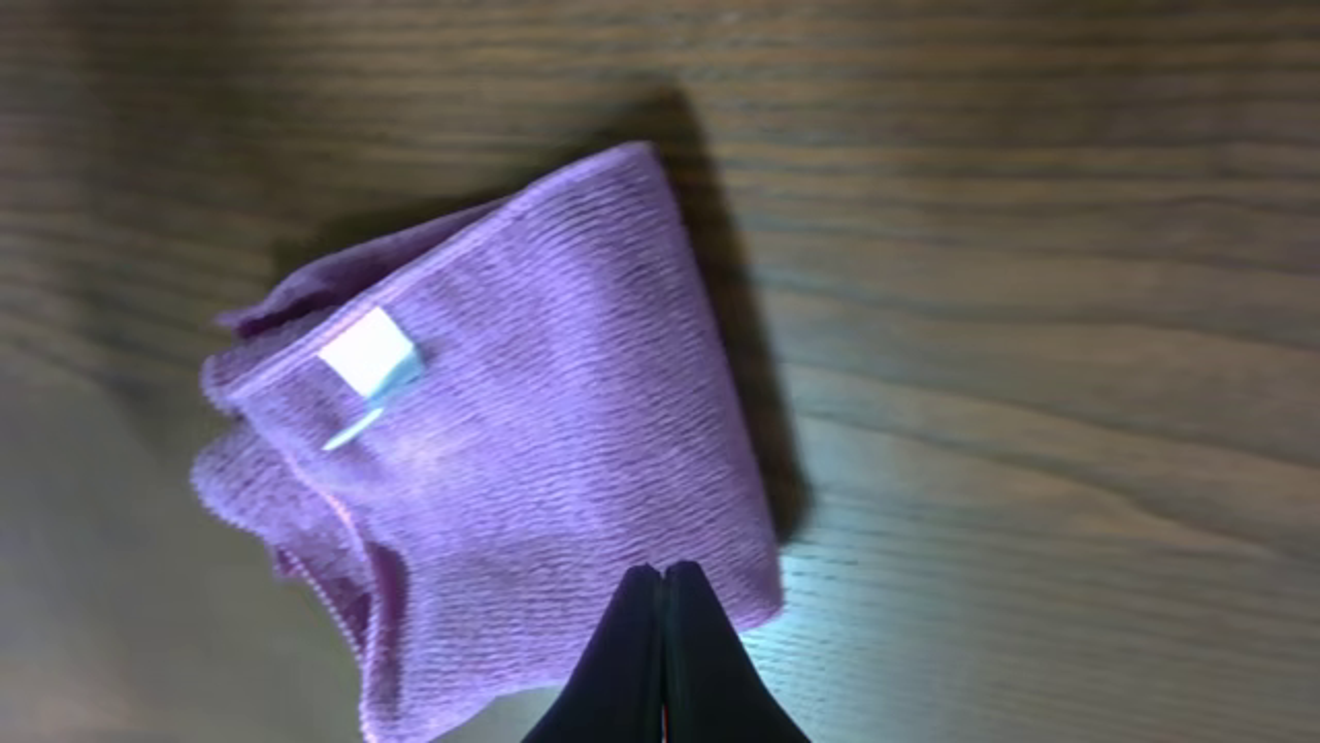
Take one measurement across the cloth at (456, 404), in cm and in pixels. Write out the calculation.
Actual size ≈ 12.8 cm
Endpoints: (396, 234), (554, 683)
Size in pixels = √((554 − 396)² + (683 − 234)²) = 476 px
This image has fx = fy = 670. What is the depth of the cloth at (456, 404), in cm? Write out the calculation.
Depth = focal length × actual size / size in pixels = 670 × 12.8 / 476 = 18.0 cm
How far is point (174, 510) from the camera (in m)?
0.268
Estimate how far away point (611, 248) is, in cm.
14.9
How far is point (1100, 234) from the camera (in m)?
0.143
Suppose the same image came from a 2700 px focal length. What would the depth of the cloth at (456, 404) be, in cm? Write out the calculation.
Depth = focal length × actual size / size in pixels = 2700 × 12.8 / 476 = 72.6 cm
